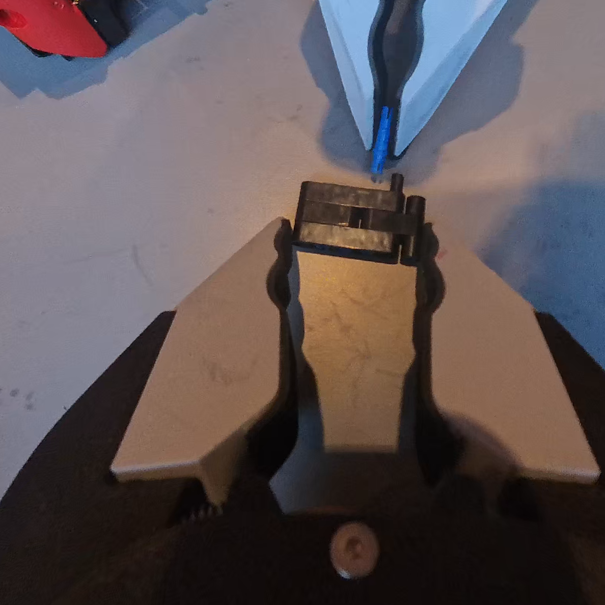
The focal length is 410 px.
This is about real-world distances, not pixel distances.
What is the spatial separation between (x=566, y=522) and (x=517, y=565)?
1.2 cm

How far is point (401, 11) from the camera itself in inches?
6.37

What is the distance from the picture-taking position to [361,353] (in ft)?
0.48

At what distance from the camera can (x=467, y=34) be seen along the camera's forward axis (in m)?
0.11

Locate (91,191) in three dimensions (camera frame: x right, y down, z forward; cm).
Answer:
(-7.8, -4.4, 16.5)

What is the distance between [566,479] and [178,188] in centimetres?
15.1

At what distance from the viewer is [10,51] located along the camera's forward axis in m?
0.18

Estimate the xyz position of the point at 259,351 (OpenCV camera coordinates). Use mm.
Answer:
(-8, 9, 86)

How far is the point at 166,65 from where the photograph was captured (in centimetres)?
17.0

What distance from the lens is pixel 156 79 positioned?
0.556ft

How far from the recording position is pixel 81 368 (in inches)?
6.09

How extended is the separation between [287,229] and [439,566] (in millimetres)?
99

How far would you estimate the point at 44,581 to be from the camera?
0.06 m

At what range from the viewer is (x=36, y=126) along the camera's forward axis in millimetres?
171

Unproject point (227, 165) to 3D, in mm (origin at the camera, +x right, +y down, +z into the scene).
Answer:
(-28, -55, 161)
